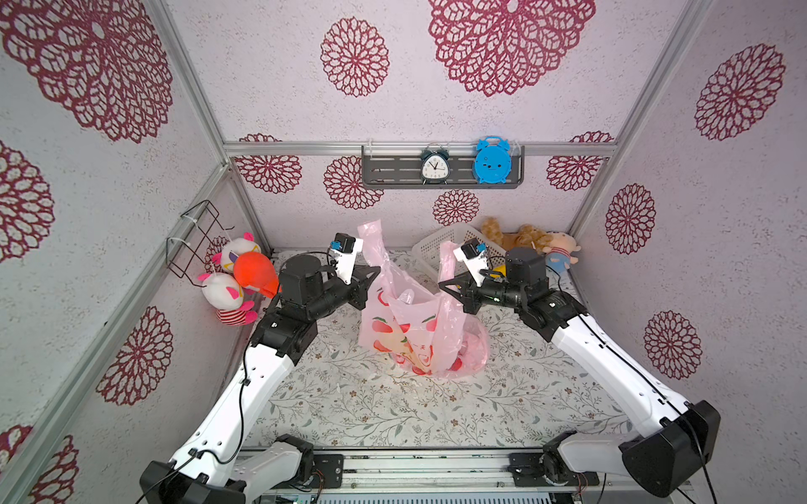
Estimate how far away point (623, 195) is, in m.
0.961
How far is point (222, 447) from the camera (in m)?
0.398
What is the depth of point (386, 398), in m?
0.870
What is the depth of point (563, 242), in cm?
116.3
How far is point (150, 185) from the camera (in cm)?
69.7
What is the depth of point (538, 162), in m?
1.008
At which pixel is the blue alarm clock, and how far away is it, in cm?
(492, 160), 91.5 cm
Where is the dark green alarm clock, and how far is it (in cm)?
(435, 167), 91.8 cm
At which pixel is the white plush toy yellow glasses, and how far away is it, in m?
(233, 248), 0.972 m
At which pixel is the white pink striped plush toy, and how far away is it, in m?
(221, 291), 0.839 m
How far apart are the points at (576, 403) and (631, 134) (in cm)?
78.3
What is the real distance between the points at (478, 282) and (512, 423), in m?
0.444
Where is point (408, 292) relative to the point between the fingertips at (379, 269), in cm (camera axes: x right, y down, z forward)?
6.2, 5.0, -3.1
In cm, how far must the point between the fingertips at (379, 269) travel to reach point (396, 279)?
8.5
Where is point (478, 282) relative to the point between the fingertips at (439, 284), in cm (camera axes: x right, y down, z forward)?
7.3, -0.5, -7.1
